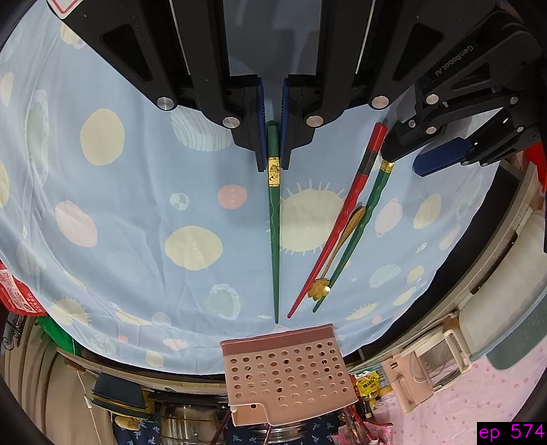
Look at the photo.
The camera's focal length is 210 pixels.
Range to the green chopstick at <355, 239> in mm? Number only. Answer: 184
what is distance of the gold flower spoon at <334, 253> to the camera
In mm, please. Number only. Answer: 193
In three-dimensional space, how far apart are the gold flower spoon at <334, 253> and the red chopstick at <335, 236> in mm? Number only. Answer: 27
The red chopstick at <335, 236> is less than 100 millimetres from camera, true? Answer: No
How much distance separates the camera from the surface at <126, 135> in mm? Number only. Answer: 96
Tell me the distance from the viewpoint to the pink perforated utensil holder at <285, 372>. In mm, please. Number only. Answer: 239
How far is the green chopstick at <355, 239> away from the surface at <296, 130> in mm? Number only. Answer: 134
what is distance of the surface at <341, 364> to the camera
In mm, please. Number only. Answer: 254
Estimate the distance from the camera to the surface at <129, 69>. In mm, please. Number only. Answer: 41
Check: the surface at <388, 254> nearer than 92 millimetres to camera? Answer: No
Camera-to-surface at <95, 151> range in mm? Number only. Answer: 94
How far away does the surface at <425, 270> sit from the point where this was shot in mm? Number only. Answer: 275
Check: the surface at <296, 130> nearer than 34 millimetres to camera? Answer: No
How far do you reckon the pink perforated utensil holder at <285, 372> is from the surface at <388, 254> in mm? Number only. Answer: 214
